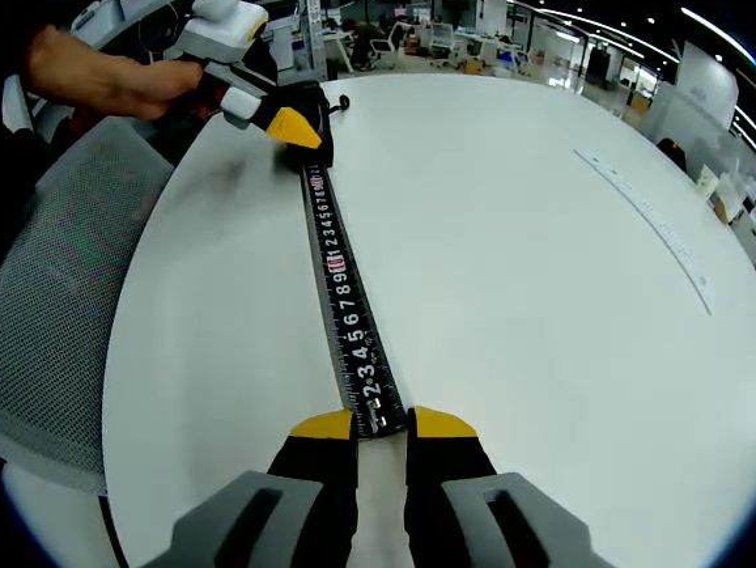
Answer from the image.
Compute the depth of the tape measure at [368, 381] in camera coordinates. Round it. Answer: 5 in.
